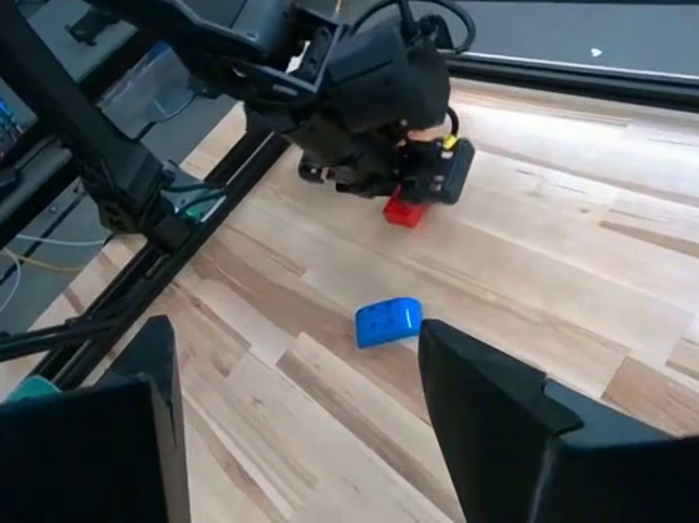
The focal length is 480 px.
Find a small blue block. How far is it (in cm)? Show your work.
Pixel: (387, 320)
Opposite edges: (356, 329), (421, 312)
Span in pixels = √((421 - 356)² + (329 - 312)²) = 67 px
Actual span ≈ 6.0 cm
Depth = focal length × actual span / span in pixels = 480 × 6.0 / 67 = 43.0 cm
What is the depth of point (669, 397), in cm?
32.4
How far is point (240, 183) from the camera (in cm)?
65.7
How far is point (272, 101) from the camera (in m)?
0.338
